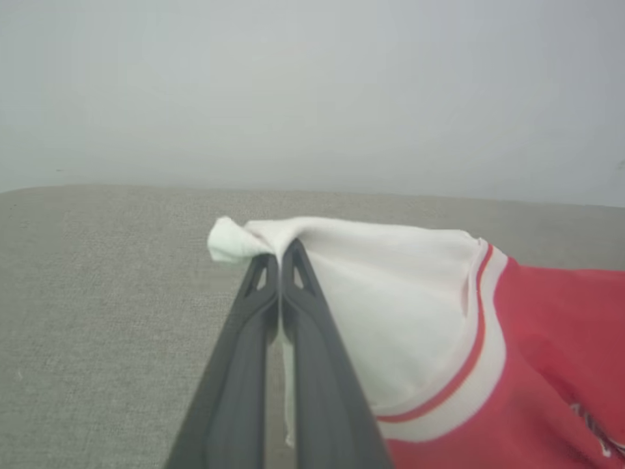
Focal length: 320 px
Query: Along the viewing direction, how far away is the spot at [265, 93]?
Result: 50.3 centimetres.
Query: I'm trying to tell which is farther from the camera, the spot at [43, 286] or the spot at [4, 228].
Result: The spot at [4, 228].
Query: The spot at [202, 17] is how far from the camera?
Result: 42.8 centimetres.
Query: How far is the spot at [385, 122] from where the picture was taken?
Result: 56.0 centimetres.
